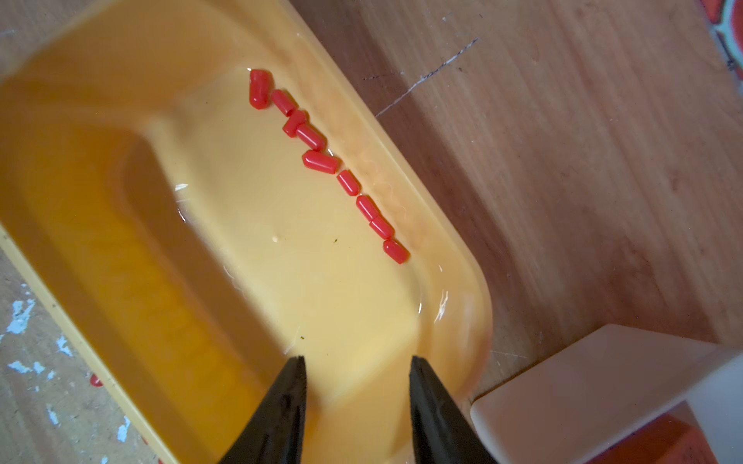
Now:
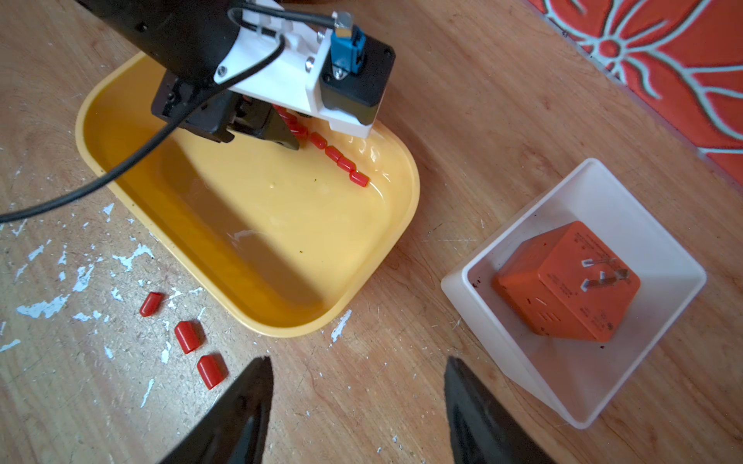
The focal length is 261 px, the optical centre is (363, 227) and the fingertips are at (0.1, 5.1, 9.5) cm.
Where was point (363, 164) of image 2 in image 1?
[405, 231]
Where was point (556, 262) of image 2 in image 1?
out of view
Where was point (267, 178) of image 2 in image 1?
[270, 224]
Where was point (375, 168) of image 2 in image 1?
[421, 248]
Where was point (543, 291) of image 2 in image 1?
out of view
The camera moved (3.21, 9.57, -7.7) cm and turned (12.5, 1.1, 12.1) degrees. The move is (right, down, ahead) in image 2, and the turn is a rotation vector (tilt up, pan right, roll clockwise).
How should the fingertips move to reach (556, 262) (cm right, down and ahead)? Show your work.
Match in image 1: out of view, so can't triangulate
Depth by eye ≈ 18.5 cm
Right of the camera = (x - centre x) * depth / focal length = (556 - 363) * 18.5 / 261 = 13.7 cm
Down from the camera = (y - centre y) * depth / focal length = (262 - 227) * 18.5 / 261 = 2.5 cm
From the fingertips = (right, down, depth) - fingertips = (13.7, 2.5, 18.5) - (0.1, 5.1, 9.5) = (13.6, -2.6, 9.0) cm
Would closing now pinch that exact spot? no
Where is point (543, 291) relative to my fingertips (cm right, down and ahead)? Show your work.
Match in image 1: out of view, so can't triangulate
Depth by eye ≈ 18.6 cm
Right of the camera ≈ 12.8 cm
Down from the camera ≈ 4.3 cm
From the fingertips = (right, down, depth) - fingertips = (12.8, 4.3, 18.6) - (0.1, 5.1, 9.5) = (12.7, -0.8, 9.1) cm
Would closing now pinch that exact spot? no
